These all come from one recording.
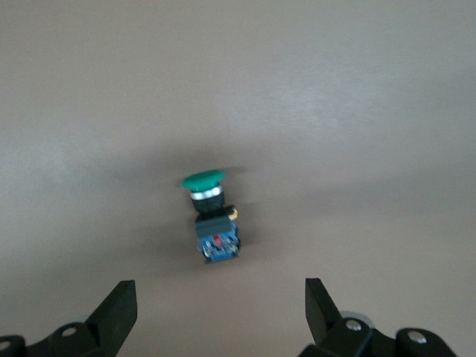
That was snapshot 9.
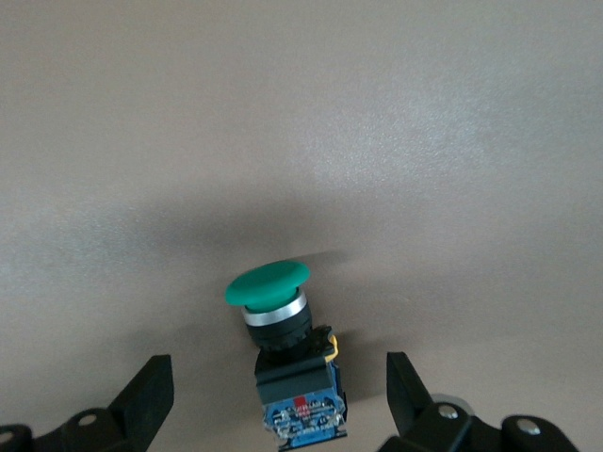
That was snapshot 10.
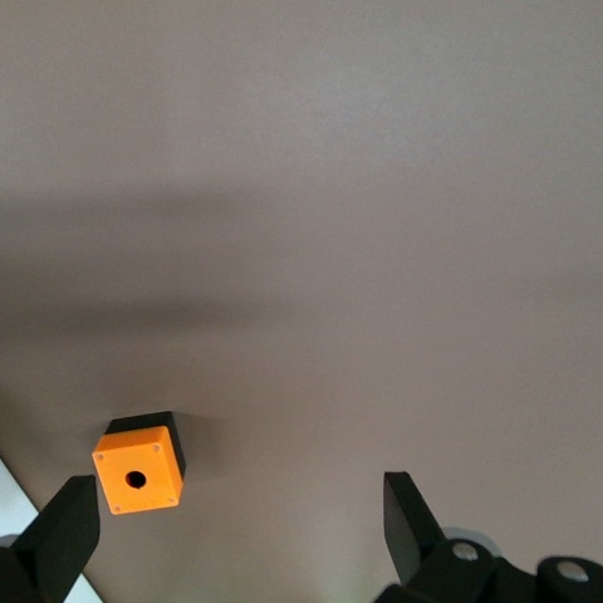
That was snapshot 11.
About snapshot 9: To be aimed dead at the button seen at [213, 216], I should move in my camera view up.
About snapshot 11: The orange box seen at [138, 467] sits 14.6 inches from the gripper's fingertips.
